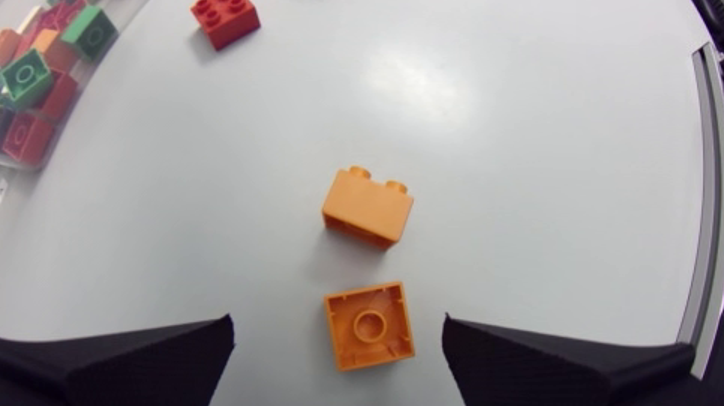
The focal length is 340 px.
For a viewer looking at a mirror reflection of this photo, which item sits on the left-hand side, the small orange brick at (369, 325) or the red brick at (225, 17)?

the small orange brick

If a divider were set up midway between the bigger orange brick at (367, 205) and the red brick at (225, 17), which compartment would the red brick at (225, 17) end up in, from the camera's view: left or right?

left

